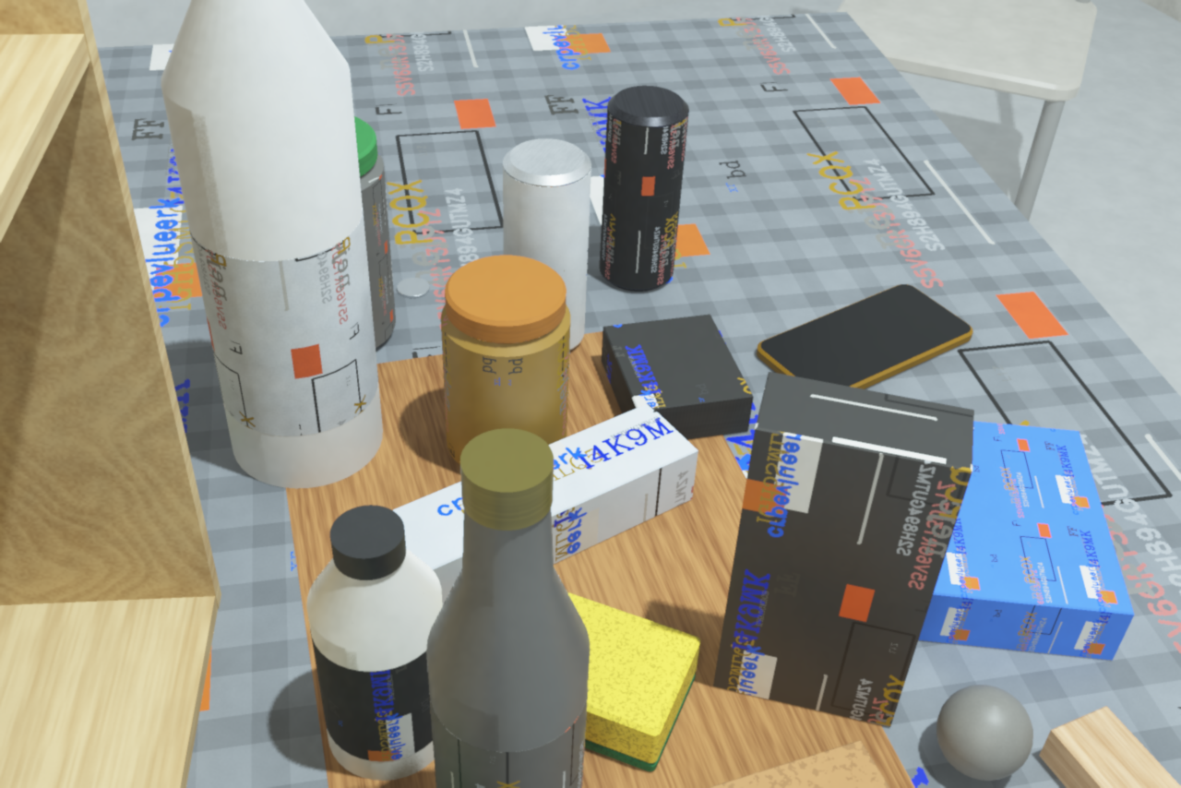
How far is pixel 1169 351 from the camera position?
2.27 meters

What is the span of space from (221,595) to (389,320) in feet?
0.75

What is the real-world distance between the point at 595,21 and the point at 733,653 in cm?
291.8

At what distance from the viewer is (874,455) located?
501 millimetres

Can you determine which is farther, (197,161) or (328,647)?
(197,161)

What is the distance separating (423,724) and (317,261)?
23.2 centimetres

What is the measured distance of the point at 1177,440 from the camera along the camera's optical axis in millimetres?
774

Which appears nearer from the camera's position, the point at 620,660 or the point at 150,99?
the point at 620,660

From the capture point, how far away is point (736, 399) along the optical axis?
2.442 feet

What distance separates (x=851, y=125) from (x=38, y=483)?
745 mm

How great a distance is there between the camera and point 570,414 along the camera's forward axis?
77.1 centimetres

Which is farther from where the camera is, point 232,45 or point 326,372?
point 326,372

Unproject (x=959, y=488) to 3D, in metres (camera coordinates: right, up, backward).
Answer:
(0.148, -0.038, -0.501)

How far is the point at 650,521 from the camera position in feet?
2.31

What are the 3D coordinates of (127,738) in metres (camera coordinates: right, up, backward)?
(-0.211, -0.157, -0.571)

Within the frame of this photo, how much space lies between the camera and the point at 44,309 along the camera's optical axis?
0.52m

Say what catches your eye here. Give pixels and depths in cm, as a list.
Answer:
- coin (413, 288): 86.5 cm
- phone (867, 340): 82.9 cm

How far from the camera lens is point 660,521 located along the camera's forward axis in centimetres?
70.3
